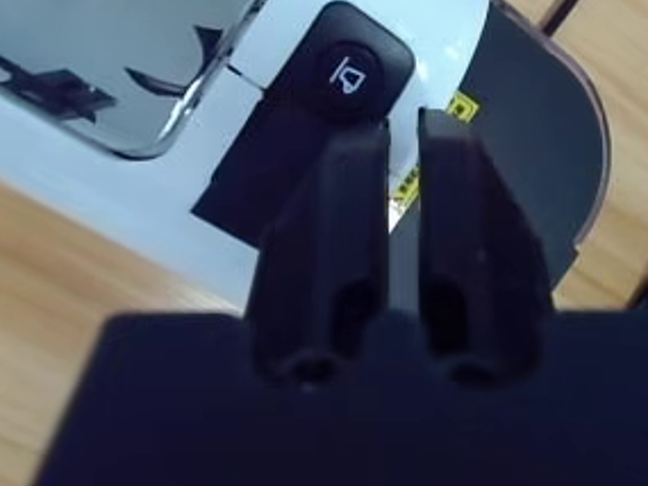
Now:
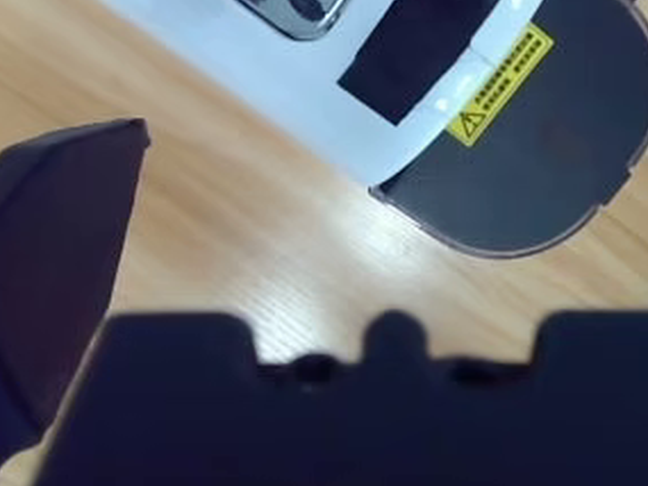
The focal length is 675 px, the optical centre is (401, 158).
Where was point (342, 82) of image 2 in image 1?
[197, 211]
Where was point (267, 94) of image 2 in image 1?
[101, 223]
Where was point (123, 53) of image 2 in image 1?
out of view
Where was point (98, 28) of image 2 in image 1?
out of view
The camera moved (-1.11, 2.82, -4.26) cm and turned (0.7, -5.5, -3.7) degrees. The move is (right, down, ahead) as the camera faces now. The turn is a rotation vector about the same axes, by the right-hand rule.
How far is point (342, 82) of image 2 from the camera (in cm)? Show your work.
Match in image 1: (197, 211)
Lens distortion: small
Without the rotation = (197, 211) rotated by (-0.7, 5.5, 3.7) degrees = (263, 207)
Parallax in y = 207 - 82 = 125 px
Pixels from centre = 207 - 158 = 49 px
Depth = (focal length × move down - pixels from centre × move ahead) / parallax = (675 × 2.82 - 49 × (-4.26)) / 125 = (1903.5 - (-208.74)) / 125 = 2112.24 / 125 = 16.9 cm
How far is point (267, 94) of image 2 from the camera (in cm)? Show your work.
Match in image 1: (101, 223)
Lens distortion: small
Without the rotation = (101, 223) rotated by (-0.7, 5.5, 3.7) degrees = (172, 212)
Parallax in y = 212 - 94 = 118 px
Pixels from centre = 212 - 158 = 54 px
Depth = (focal length × move down - pixels from centre × move ahead) / parallax = (675 × 2.82 - 54 × (-4.26)) / 118 = (1903.5 - (-230.04)) / 118 = 2133.54 / 118 = 18.1 cm
